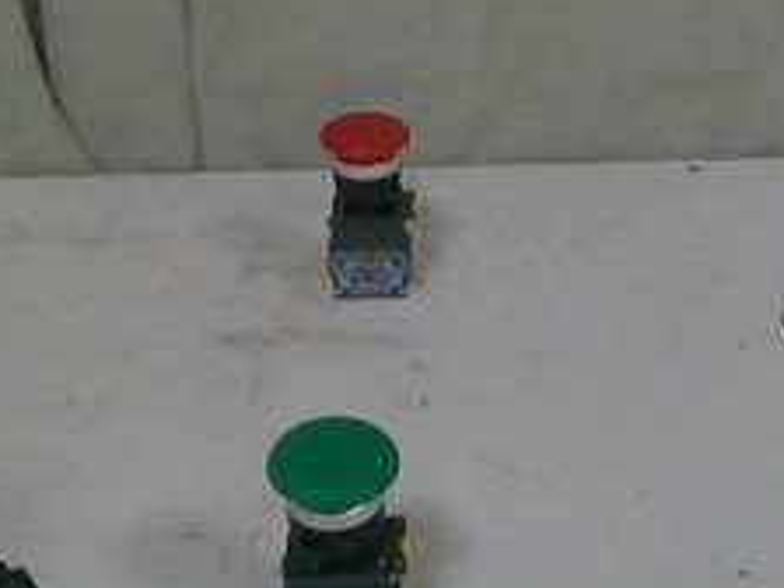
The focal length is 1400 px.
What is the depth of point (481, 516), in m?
0.492
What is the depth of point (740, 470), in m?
0.512
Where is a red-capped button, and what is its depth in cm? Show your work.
Pixel: (365, 141)
Opposite edges: (320, 140), (407, 140)
Apparent size = 407 − 320 = 87 px
Real size ≈ 3.6 cm
Depth = focal length × real size ÷ apparent size = 1400 × 3.6 ÷ 87 = 57.9 cm
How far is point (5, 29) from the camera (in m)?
0.644
